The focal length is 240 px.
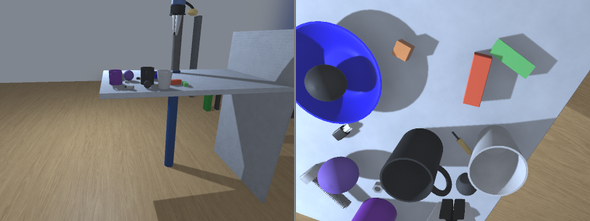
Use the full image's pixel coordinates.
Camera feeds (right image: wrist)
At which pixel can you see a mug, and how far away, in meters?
(411, 173), 0.442 meters

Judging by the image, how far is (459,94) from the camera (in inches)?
16.15

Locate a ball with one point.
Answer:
[465, 185]

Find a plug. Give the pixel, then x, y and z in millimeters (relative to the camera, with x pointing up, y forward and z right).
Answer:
(463,144), at (-62, 433, 38)

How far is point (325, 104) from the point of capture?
1.423 feet

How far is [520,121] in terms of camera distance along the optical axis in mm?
411

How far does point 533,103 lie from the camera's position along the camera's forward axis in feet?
1.297

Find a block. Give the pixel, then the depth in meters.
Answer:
(477, 79), 0.367 meters

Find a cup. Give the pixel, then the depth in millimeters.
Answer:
[497,163], 416 millimeters

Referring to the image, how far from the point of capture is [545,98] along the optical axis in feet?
1.277

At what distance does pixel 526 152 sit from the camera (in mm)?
431

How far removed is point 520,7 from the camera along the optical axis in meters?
0.348

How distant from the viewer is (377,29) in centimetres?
39.3
